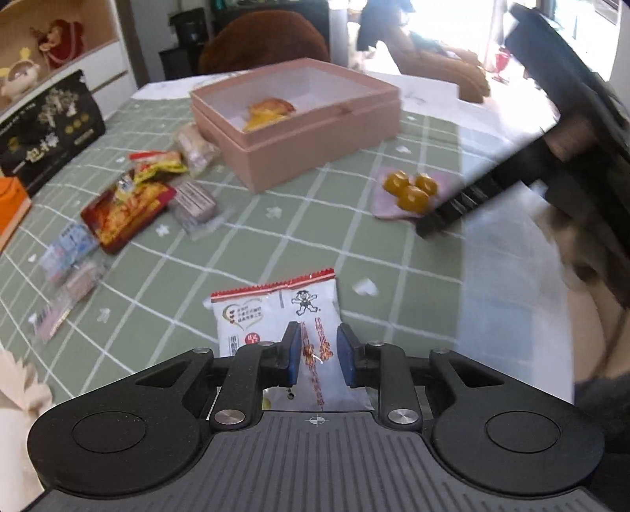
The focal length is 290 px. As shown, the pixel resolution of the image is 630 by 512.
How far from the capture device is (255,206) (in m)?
0.263

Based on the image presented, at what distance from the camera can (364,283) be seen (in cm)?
20.8

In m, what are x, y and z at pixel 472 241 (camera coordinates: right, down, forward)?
(0.135, -0.016, 0.228)

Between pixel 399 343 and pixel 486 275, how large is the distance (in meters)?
0.096

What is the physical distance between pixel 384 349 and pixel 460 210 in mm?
105

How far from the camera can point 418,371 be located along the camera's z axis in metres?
0.087

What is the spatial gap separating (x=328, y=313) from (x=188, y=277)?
114 mm

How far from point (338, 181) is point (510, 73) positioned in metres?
4.435

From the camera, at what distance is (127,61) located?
0.974 metres

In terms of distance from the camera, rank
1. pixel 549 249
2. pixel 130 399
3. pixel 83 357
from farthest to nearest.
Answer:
pixel 549 249
pixel 83 357
pixel 130 399

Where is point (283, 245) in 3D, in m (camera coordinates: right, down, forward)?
(-0.025, -0.012, 0.232)

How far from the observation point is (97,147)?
39.9 cm

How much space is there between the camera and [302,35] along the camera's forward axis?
2.660 ft

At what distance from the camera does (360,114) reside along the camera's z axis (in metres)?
0.276

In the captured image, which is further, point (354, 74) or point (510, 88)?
point (510, 88)

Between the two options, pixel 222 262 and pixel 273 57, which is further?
pixel 273 57

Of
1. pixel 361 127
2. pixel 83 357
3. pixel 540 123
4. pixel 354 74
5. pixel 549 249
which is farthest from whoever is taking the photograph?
pixel 540 123

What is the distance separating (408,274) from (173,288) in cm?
18.0

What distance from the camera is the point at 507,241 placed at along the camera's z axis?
0.227 m

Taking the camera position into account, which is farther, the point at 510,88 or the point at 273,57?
the point at 510,88

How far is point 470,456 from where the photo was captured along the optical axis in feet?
0.141

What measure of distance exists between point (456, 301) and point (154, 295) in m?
0.230

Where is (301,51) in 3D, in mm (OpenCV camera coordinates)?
(-49, -727, 840)
